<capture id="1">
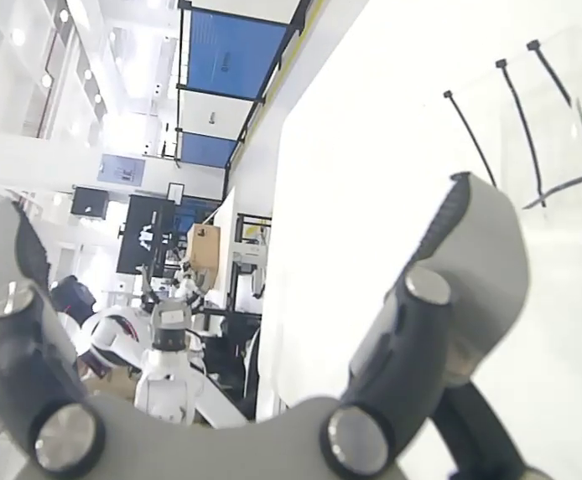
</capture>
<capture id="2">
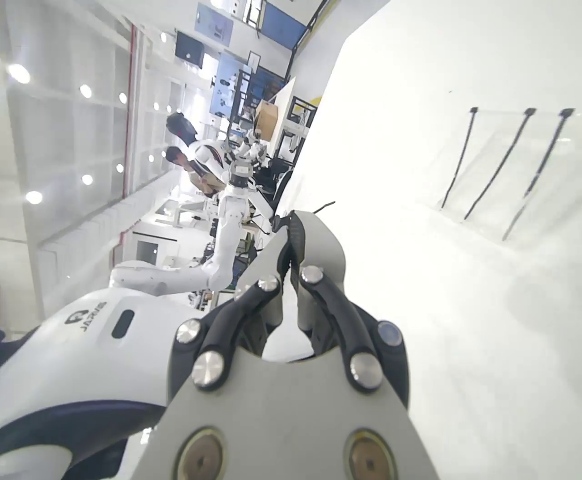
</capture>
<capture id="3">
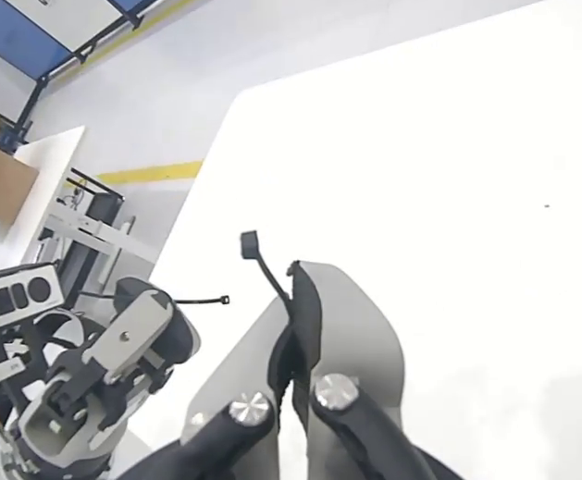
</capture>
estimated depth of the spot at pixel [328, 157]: 544 mm
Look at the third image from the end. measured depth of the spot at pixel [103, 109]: 5794 mm
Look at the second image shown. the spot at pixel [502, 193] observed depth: 190 mm
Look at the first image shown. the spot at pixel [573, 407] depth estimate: 240 mm
